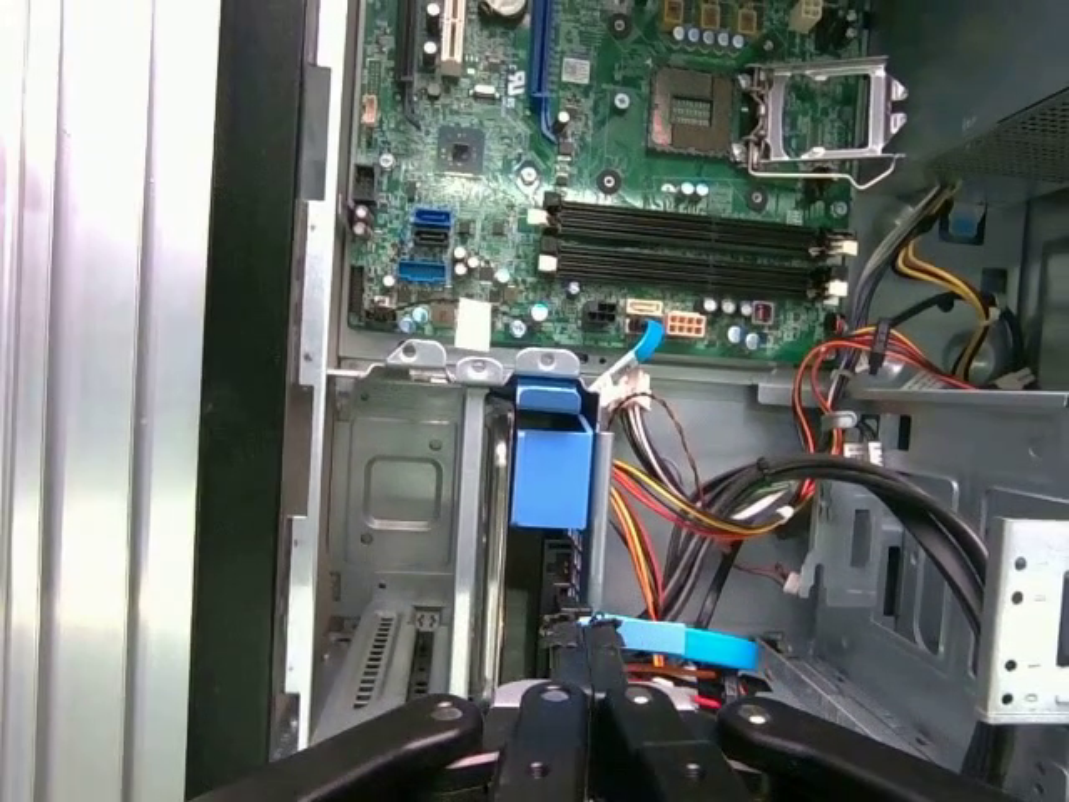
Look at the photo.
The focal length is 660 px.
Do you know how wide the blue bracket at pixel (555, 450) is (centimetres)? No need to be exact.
2 cm
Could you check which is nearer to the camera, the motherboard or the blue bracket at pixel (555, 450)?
the blue bracket
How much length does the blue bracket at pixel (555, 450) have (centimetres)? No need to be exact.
4 cm
